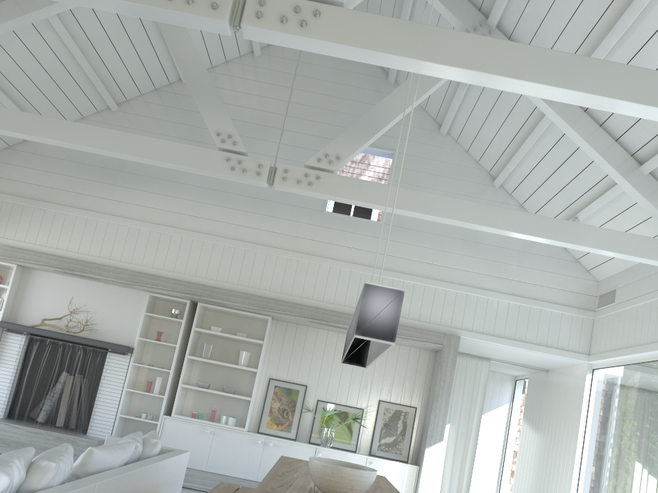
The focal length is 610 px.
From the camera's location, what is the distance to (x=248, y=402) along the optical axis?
7768 millimetres

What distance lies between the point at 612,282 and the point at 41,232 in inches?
279

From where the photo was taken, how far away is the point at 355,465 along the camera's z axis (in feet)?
11.4

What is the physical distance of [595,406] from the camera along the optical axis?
7.15 m

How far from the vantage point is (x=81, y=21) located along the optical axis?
6.70 metres

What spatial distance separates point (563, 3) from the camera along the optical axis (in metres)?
5.20

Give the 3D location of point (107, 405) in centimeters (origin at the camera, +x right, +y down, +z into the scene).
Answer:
(-269, 193, 731)

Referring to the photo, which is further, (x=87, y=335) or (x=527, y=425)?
(x=527, y=425)

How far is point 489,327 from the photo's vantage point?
7.58m

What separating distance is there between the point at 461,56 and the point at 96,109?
6.15 meters

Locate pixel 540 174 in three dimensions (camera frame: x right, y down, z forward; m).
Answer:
(2.44, -0.83, 7.16)

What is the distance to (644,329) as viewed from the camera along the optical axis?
631cm

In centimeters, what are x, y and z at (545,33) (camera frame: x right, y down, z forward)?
(191, -186, 560)

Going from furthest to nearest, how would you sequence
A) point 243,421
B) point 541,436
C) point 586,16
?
1. point 541,436
2. point 243,421
3. point 586,16

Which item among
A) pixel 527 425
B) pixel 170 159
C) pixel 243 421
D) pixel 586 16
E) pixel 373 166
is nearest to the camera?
pixel 586 16

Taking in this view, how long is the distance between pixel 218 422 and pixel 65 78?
444 cm

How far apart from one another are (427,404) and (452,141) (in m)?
3.44

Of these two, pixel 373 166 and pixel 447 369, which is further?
pixel 373 166

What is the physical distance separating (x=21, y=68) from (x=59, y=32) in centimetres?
74

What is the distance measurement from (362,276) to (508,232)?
2.55 meters

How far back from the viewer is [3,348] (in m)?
7.48

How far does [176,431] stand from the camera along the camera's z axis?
726 cm
